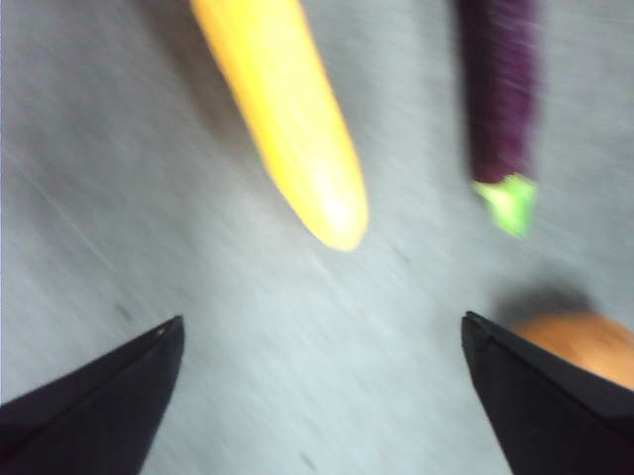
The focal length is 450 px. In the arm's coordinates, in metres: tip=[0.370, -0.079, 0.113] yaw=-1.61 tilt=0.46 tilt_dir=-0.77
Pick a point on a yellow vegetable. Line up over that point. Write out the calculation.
Yellow vegetable: pixel (259, 39)
Going straight down, the gripper lands at: (261, 286)
Offset right in the image: about -0.007 m
Offset up in the image: about 0.109 m
Image right, in the arm's axes = (cos(yaw), sin(yaw)) = (cos(-1.61), sin(-1.61)) = (-0.039, -0.999)
Image up, in the arm's axes = (-sin(yaw), cos(yaw)) = (0.999, -0.039)
Move = offset right * image right + offset up * image up = -0.007 * (-0.039, -0.999) + 0.109 * (0.999, -0.039) = (0.109, 0.003) m
Goal = tip + move = (0.370, -0.079) + (0.109, 0.003) = (0.479, -0.076) m
Length of the move = sqrt(0.109^2 + 0.003^2) = 0.109 m
Lined up before the move (within 0.02 m)? 0.109 >= 0.02, so no
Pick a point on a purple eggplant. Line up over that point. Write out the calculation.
Purple eggplant: pixel (498, 29)
Going straight down, the gripper lands at: (261, 286)
Offset right in the image: about 0.119 m
Offset up in the image: about 0.132 m
Image right, in the arm's axes = (cos(yaw), sin(yaw)) = (cos(-1.61), sin(-1.61)) = (-0.039, -0.999)
Image up, in the arm's axes = (-sin(yaw), cos(yaw)) = (0.999, -0.039)
Move = offset right * image right + offset up * image up = 0.119 * (-0.039, -0.999) + 0.132 * (0.999, -0.039) = (0.127, -0.124) m
Goal = tip + move = (0.370, -0.079) + (0.127, -0.124) = (0.497, -0.203) m
Length of the move = sqrt(0.127^2 + (-0.124)^2) = 0.177 m
Lined up before the move (within 0.02 m)? 0.177 >= 0.02, so no
